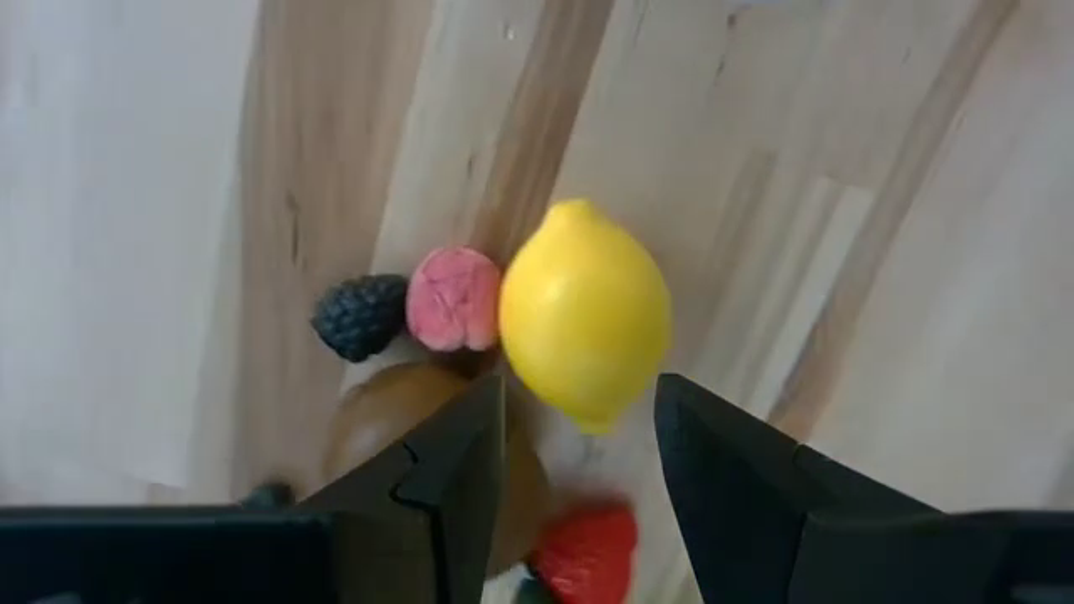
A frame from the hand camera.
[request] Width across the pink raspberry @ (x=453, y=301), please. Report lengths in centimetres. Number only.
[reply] 2.5
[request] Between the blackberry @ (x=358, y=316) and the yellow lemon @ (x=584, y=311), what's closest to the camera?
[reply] yellow lemon
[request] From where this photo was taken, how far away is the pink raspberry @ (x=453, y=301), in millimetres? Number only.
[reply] 147
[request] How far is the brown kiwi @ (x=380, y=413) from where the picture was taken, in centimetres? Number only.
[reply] 14.0
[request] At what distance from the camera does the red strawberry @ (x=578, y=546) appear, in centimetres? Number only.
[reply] 16.6
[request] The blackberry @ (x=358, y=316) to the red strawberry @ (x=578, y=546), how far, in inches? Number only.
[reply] 3.8
